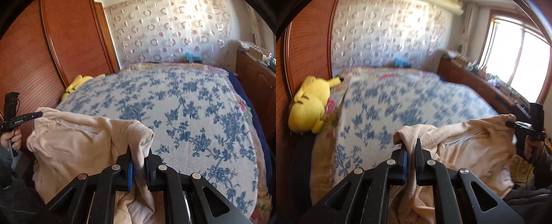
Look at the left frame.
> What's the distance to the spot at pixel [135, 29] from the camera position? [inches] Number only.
66.2
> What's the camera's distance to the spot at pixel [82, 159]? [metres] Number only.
0.148
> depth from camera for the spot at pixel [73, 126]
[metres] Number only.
0.215
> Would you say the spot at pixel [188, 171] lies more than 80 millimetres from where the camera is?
Yes.
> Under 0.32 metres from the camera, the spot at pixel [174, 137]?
Yes.
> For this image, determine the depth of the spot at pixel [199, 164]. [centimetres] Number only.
12.8
